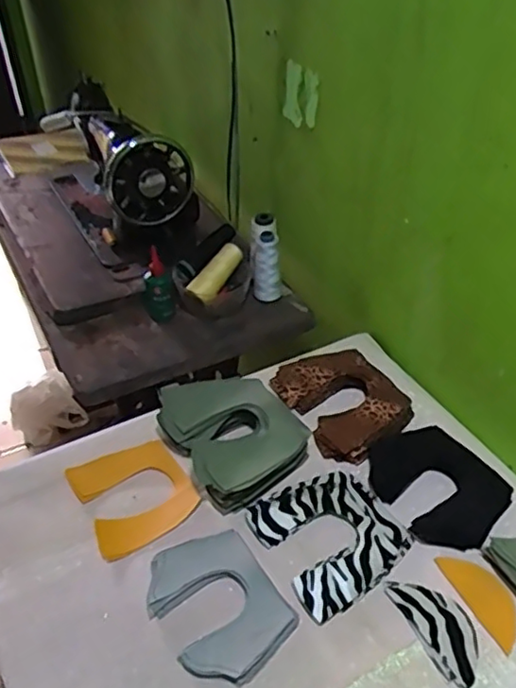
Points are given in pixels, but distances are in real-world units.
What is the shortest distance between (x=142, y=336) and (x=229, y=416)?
25.4cm

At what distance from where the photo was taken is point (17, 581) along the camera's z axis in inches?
25.92

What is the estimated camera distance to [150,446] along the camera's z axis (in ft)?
2.56

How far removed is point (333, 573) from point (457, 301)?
0.35m

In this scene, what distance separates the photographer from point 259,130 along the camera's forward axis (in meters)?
1.09

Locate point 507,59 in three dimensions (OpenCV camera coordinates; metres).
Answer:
(0.233, -0.264, 0.605)

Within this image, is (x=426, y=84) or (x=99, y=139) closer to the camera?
(x=426, y=84)

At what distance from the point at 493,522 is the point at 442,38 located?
20.57 inches

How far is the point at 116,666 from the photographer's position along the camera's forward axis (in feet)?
1.92

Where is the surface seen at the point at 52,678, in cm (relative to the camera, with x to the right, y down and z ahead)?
(-19.6, 31.8, 58.1)

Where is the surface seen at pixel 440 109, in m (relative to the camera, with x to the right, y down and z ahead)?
(0.199, -0.253, 0.703)

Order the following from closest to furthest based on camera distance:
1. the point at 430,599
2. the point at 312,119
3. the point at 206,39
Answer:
the point at 430,599 < the point at 312,119 < the point at 206,39

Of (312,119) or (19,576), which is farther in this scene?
(312,119)

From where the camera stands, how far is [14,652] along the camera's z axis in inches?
23.68

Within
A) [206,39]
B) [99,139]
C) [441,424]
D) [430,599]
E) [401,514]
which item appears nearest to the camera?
[430,599]

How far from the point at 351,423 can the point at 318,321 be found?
0.27m

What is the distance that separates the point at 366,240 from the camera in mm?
888

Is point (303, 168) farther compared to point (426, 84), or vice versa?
point (303, 168)

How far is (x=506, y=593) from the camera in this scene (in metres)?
0.62

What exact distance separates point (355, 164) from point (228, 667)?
2.163 ft

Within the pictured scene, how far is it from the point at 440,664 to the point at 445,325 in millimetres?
400

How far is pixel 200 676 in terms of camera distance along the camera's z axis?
1.860 feet

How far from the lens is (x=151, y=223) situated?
1.03m
